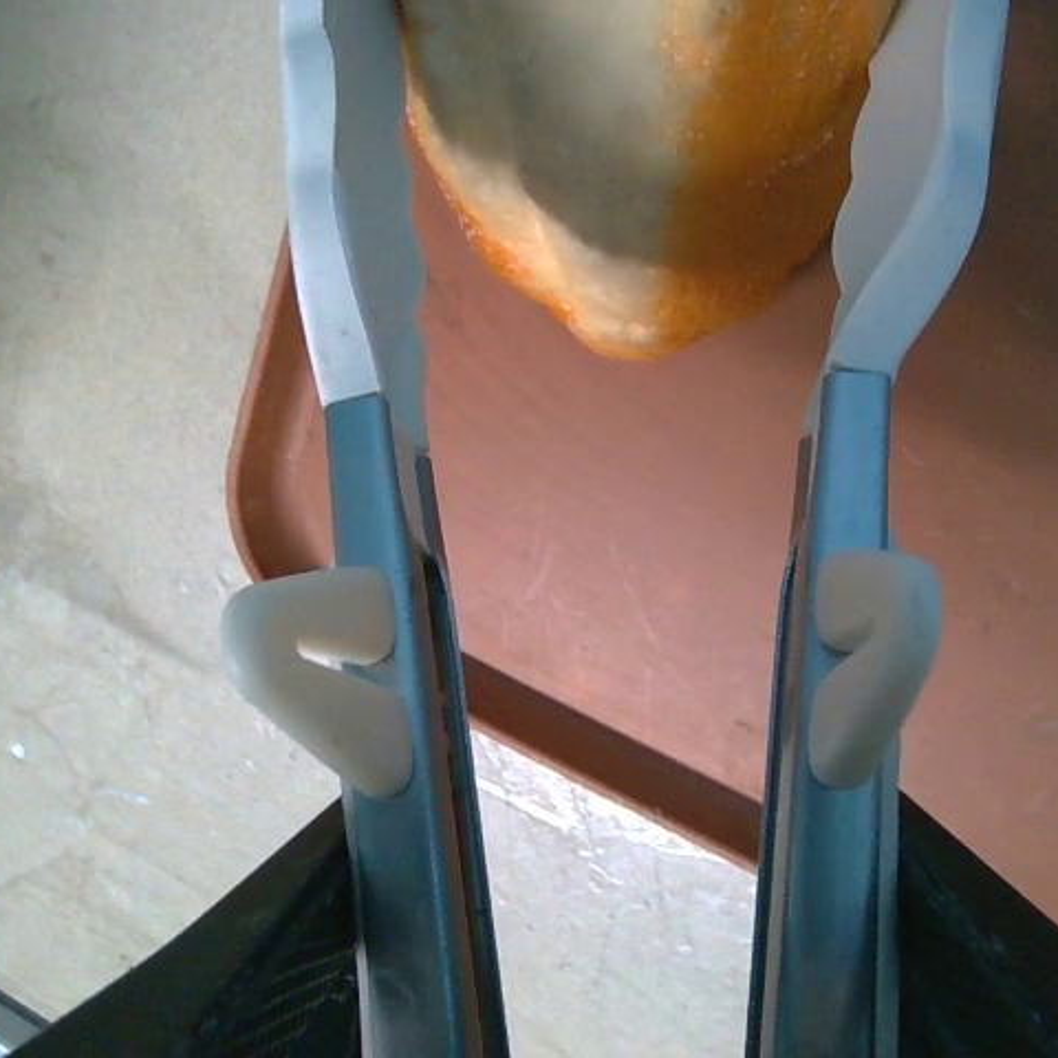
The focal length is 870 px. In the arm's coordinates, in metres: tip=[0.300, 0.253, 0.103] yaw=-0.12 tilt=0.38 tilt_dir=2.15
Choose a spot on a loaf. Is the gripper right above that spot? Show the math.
Loaf: at (640, 212)
Where the gripper would land: (729, 598)
Gap right in the picture ≈ -0.006 m
Gap up in the picture ≈ 0.070 m
Picture right, in the arm's axes = (cos(yaw), sin(yaw)) = (cos(-0.12), sin(-0.12)) = (0.993, -0.120)
Picture up, in the arm's axes = (-sin(yaw), cos(yaw)) = (0.120, 0.993)
Move = gap right * picture right + gap up * picture up = -0.006 * (0.993, -0.120) + 0.070 * (0.120, 0.993) = (0.002, 0.070) m
Target = tip + move = (0.300, 0.253) + (0.002, 0.070) = (0.302, 0.323) m
Distance to move = sqrt(0.002^2 + 0.070^2) = 0.070 m
Lined up (within 0.02 m)? 0.070 >= 0.02, so no
